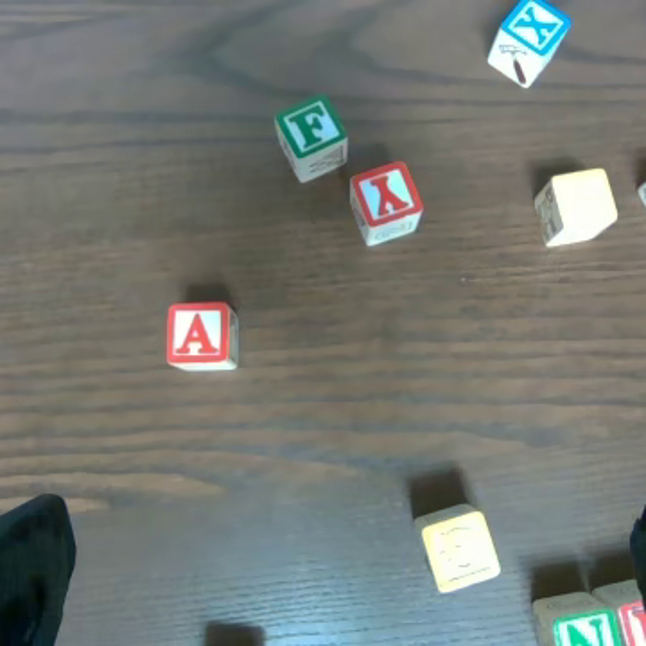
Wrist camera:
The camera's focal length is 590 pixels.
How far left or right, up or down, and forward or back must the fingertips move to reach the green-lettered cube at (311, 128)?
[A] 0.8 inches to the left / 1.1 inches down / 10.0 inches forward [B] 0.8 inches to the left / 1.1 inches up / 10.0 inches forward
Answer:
[B]
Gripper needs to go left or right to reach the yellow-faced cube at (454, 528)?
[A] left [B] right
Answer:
[B]
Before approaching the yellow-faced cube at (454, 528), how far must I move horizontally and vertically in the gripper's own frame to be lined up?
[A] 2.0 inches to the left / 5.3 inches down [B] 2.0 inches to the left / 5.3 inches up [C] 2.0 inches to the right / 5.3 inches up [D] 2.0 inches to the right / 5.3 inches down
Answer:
[D]
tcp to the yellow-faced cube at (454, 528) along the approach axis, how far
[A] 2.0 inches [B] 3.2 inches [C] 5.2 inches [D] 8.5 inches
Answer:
[C]
